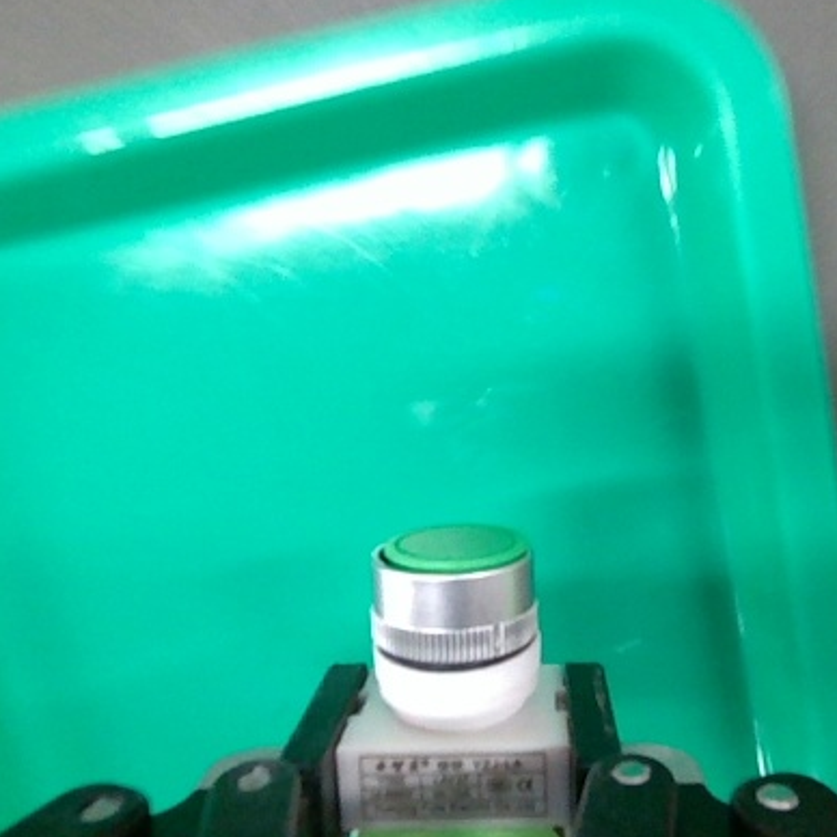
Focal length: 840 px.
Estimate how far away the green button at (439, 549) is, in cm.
13.9
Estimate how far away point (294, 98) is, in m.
0.179
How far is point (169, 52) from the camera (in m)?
0.204
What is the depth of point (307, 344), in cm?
21.5
